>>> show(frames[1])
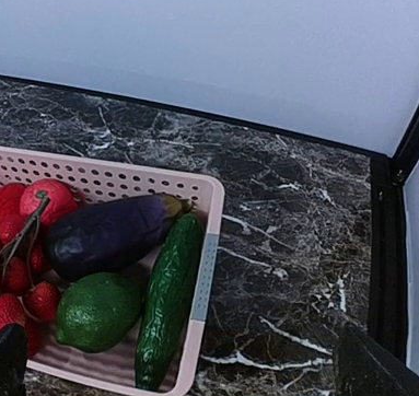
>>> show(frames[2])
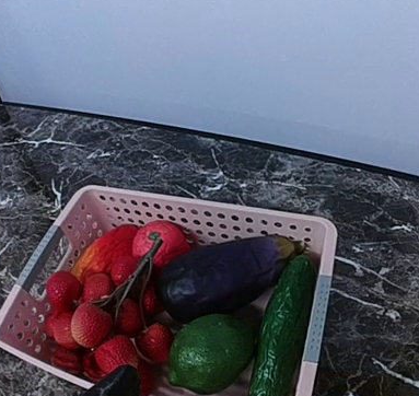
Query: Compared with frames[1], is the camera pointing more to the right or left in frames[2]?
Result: Left.
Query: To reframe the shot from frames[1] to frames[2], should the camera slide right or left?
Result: Left.
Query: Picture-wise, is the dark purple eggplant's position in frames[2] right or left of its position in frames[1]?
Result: Right.
